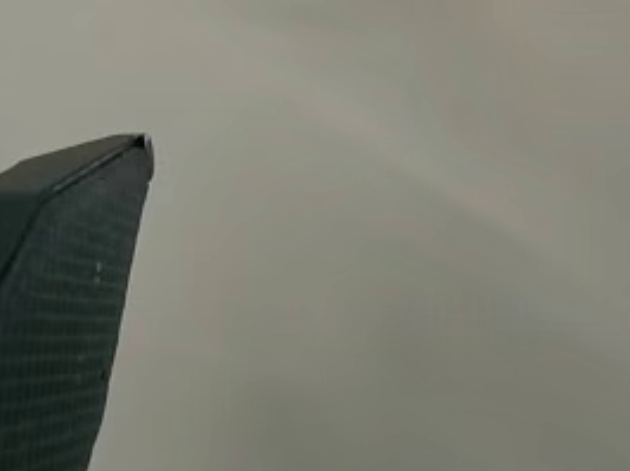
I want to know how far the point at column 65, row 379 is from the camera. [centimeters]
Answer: 8.1 cm
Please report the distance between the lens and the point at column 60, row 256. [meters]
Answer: 0.080 m
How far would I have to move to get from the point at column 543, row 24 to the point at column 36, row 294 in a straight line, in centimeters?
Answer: 13.0 cm
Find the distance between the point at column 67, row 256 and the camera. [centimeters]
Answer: 8.1 cm
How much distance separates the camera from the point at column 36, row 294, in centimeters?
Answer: 7.5 cm
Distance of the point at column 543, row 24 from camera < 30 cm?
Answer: yes
